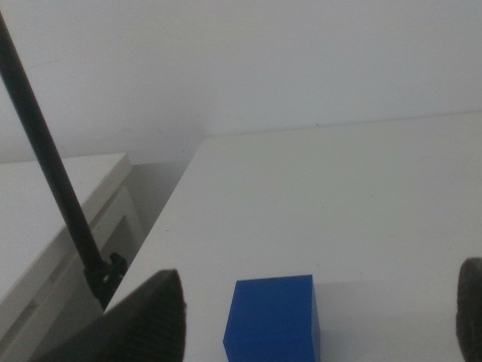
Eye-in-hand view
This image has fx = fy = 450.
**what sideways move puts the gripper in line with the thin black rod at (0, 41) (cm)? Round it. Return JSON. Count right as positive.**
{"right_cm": -26}

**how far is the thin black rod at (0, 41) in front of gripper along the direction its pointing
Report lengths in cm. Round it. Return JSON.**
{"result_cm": 29}

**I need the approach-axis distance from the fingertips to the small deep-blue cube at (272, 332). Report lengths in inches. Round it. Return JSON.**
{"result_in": 4}

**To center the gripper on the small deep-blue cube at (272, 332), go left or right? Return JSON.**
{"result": "left"}

